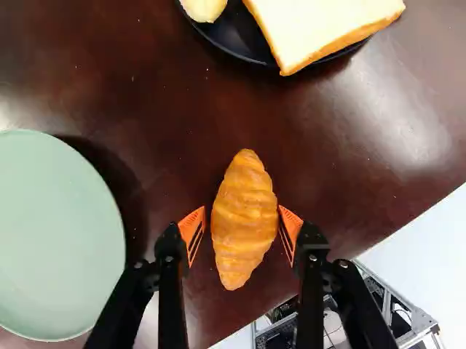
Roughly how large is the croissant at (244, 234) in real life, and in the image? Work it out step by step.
Actual size ≈ 13.2 cm
Edges: (244, 149), (244, 282)
Size in the image = 282 - 149 = 133 px
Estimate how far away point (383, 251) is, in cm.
91.7
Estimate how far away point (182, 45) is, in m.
0.190
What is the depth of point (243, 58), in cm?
17.2
